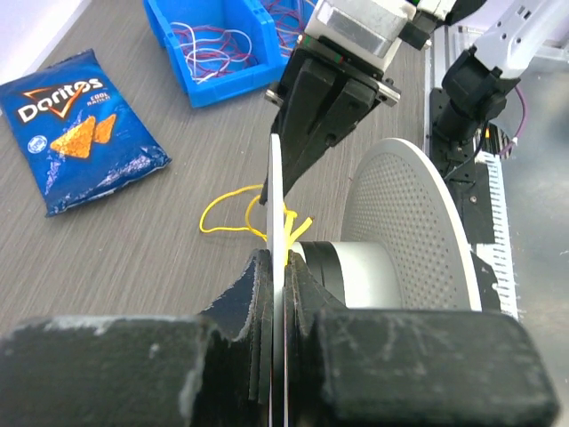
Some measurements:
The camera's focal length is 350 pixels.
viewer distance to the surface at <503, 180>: 55.7 cm
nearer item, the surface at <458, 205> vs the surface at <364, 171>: the surface at <364, 171>
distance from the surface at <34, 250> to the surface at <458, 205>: 61.2 cm
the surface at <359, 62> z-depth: 22.0 cm
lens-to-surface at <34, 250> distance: 46.9 cm
